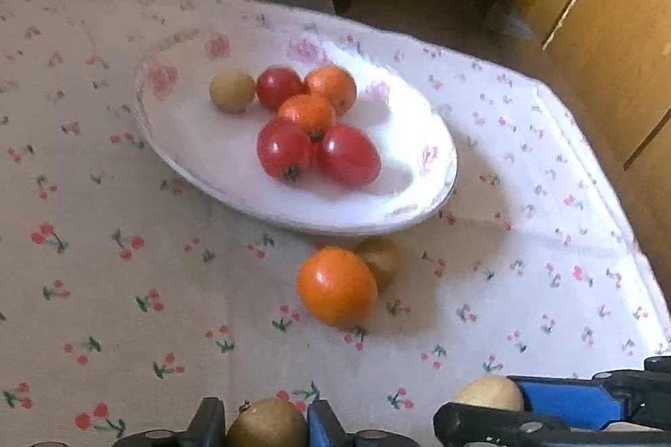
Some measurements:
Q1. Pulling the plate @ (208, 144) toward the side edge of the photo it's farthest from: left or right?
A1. Right

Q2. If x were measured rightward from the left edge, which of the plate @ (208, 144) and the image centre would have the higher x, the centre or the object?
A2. The centre

